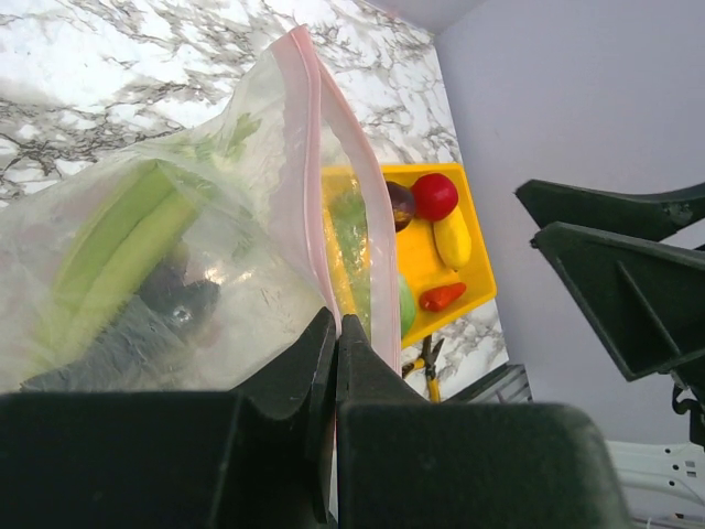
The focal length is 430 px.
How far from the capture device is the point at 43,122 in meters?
0.37

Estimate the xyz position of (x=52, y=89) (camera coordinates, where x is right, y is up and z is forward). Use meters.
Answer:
(-0.271, 0.161, 0.381)

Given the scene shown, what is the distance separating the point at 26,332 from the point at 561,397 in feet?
2.97

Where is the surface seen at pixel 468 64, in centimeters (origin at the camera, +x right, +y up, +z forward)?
(24.0, 43.6, 90.9)

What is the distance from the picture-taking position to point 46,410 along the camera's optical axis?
1.27 inches

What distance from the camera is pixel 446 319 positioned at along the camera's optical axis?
26.64 inches

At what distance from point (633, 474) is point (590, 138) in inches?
21.97

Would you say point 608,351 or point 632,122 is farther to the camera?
point 632,122

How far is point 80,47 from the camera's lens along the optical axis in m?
0.41

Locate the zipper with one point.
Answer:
[314,149]

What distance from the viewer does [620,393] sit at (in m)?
0.79

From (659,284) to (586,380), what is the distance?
740mm

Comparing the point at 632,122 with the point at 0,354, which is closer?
the point at 0,354

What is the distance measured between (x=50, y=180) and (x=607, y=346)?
43.2 cm

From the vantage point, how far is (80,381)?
213mm

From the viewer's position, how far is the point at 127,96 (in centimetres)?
42.9

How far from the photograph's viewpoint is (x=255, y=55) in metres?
0.56

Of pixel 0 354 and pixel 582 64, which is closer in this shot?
pixel 0 354
